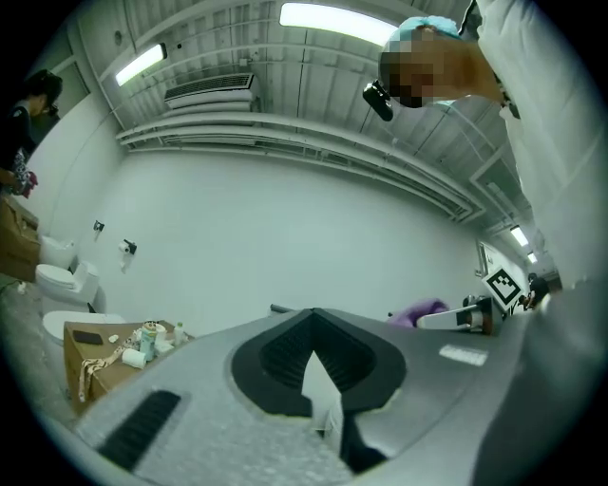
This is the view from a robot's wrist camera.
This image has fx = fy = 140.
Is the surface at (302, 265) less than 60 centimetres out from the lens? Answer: no
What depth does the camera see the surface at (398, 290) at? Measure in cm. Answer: about 113.9 centimetres
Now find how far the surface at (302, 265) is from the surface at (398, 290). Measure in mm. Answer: about 904 millimetres
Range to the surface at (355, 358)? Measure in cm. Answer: about 6.4 centimetres
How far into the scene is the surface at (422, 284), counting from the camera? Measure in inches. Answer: about 46.8 inches
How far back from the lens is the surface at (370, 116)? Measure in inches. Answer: about 45.6 inches
